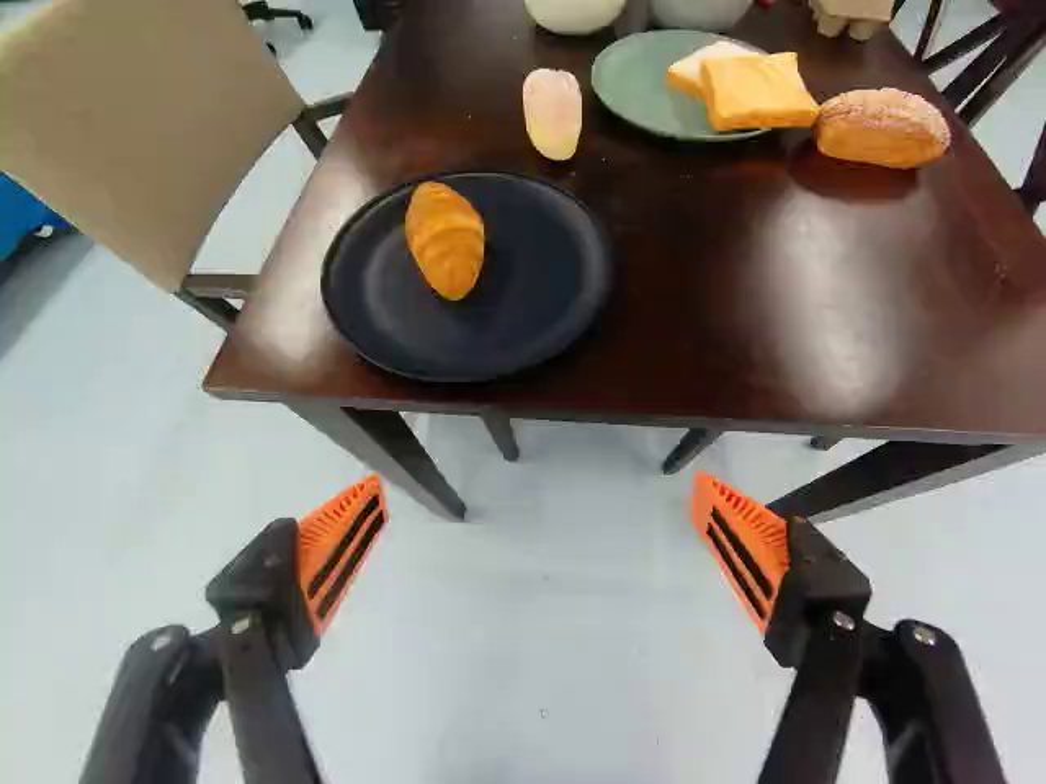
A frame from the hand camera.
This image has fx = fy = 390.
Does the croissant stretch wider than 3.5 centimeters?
Yes.
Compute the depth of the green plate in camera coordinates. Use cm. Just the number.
47.1
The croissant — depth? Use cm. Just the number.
31.8
